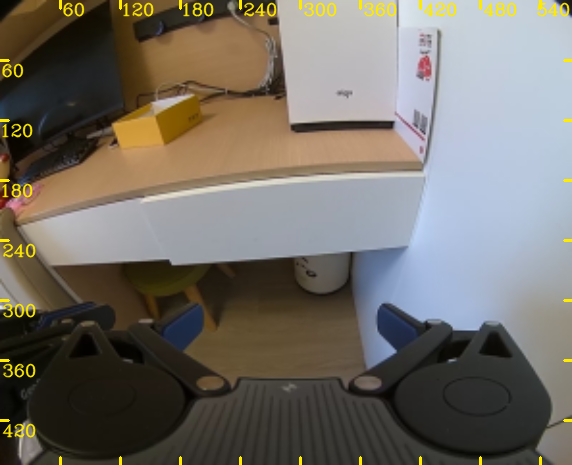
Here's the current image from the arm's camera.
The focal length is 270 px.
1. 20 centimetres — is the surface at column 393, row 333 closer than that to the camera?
yes
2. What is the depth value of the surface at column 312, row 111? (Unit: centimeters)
45.1
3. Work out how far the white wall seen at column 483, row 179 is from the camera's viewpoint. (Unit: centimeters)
23.5
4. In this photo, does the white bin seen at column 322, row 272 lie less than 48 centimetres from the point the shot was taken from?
no
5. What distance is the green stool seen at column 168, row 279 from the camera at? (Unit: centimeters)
86.4
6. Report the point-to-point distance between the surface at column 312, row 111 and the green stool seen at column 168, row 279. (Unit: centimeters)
73.1
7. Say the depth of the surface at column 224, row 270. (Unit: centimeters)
121.5
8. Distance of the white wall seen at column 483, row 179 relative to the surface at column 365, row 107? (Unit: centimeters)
28.7
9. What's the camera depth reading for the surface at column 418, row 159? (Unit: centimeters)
37.9
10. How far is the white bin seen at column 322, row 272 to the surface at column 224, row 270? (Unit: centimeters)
47.0
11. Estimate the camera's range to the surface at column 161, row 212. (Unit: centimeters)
42.1
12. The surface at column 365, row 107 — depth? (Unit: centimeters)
44.2
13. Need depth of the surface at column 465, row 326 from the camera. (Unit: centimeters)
28.5
